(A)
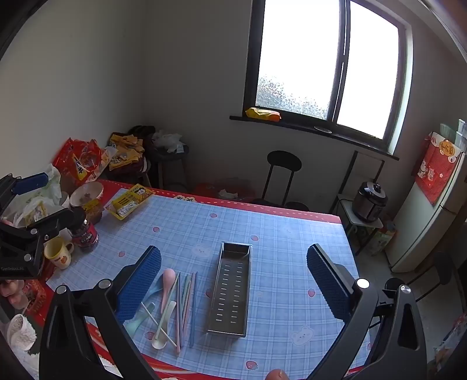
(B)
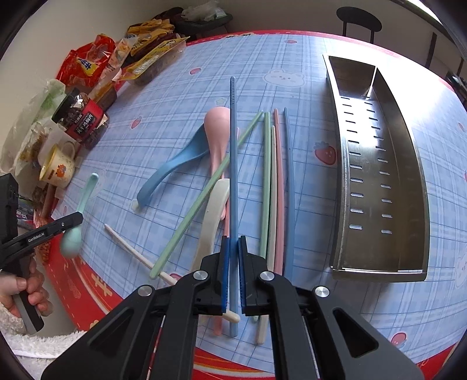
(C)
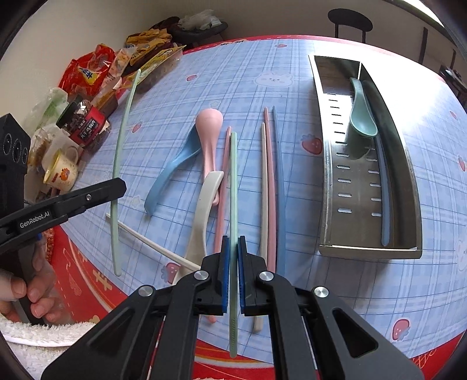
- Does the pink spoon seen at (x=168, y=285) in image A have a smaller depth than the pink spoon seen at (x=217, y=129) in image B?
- No
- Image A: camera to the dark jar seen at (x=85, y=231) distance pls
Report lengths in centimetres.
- 43.6 cm
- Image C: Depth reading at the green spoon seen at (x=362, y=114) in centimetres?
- 16.2 cm
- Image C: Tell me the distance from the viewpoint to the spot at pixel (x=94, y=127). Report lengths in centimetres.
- 30.8 cm
